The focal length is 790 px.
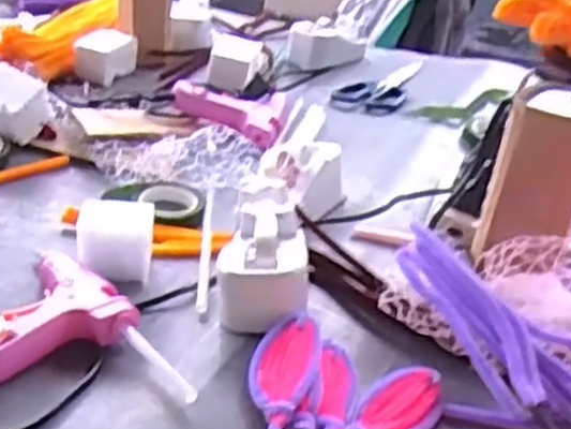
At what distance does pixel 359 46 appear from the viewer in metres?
1.00

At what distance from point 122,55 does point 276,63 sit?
199mm

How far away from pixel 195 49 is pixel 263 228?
48.8 cm

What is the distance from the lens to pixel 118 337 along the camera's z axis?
0.46 metres

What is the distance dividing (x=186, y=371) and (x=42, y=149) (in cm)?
33.1

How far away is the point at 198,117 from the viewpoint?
76.8 centimetres

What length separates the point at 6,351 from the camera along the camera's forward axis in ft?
1.42

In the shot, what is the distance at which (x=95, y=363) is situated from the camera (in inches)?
17.70

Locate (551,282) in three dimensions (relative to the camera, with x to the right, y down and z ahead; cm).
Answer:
(16.0, 4.3, 51.6)

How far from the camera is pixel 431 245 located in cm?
51.7

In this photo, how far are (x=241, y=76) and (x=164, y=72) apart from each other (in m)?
0.10

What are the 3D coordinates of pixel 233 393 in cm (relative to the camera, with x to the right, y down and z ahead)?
(-2.9, 9.9, 43.7)

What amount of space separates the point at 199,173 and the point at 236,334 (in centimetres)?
23.4

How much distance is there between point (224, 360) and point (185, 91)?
369 millimetres

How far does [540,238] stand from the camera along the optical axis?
20.73 inches

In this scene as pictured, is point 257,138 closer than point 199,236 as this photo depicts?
No

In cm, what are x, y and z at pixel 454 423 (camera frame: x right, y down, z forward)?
(9.2, 11.6, 45.1)

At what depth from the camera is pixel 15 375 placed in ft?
1.41

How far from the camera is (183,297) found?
53.3 cm
